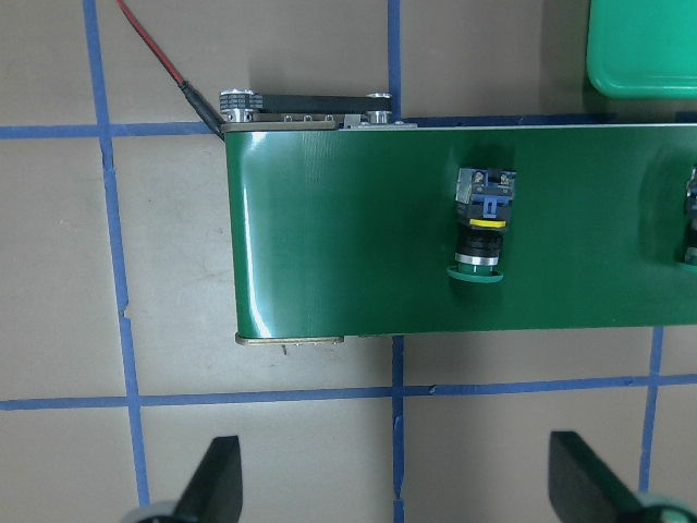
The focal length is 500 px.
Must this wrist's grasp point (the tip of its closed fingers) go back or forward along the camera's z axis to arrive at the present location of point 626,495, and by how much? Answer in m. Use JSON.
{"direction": "back", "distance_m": 0.050}

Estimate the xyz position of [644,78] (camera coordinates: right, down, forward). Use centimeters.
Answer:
(24.0, -15.0, 41.4)

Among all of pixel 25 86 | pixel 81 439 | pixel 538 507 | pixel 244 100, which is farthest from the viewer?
pixel 538 507

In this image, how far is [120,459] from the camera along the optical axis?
47.2 centimetres

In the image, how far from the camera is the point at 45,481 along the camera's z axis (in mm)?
474

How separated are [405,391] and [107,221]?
0.303 meters

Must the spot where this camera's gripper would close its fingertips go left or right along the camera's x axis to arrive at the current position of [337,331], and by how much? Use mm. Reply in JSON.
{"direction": "left", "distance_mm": 24}

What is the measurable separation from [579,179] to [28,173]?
437 millimetres

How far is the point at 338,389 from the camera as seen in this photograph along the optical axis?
0.465 meters

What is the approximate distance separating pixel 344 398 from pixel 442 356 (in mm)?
98

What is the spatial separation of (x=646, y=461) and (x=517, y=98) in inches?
14.62

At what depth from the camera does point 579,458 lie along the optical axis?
12.7cm

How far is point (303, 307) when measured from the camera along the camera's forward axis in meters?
0.372

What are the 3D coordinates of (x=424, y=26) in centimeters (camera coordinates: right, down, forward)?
(5.7, -18.9, 40.6)

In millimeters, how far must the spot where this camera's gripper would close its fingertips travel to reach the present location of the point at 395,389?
314

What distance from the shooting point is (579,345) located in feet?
1.525

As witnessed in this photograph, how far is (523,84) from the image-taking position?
0.418 meters

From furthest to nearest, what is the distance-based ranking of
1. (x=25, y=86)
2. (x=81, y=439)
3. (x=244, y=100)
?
(x=81, y=439), (x=25, y=86), (x=244, y=100)

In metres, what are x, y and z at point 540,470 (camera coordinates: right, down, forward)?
(0.182, 0.204, 0.489)

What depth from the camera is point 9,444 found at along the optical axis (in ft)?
1.524

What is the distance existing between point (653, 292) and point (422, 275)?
7.09 inches

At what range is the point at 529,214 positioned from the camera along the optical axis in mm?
368

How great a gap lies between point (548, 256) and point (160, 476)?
0.402 meters

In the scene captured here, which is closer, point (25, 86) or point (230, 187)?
point (230, 187)

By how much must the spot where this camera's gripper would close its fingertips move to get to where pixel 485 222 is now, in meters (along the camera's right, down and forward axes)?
(0.078, -0.084, 0.181)

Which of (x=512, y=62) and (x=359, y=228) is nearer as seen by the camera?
(x=359, y=228)

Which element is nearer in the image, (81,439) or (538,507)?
(81,439)
